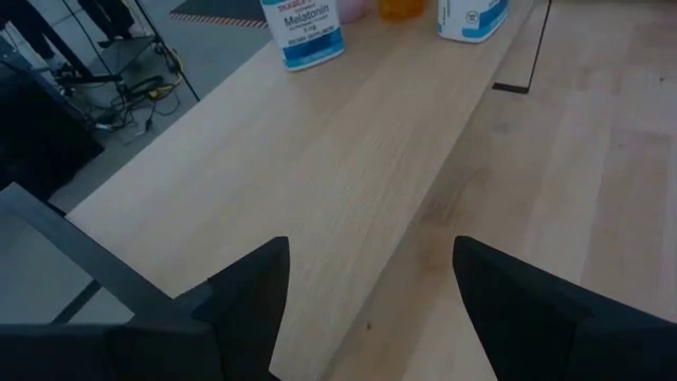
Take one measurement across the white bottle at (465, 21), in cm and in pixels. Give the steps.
Physical size ≈ 4.5 cm
Edges: (438, 21), (502, 21)
Apparent size = 502 - 438 = 64 px
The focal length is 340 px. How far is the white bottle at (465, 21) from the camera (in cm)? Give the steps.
Depth = focal length · physical size / apparent size = 340 · 4.5 / 64 = 23.9 cm
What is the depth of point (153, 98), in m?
2.053
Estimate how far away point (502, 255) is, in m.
0.089
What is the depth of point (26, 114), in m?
1.610
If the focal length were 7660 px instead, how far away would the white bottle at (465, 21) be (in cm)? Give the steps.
Depth = focal length · physical size / apparent size = 7660 · 4.5 / 64 = 538.6 cm
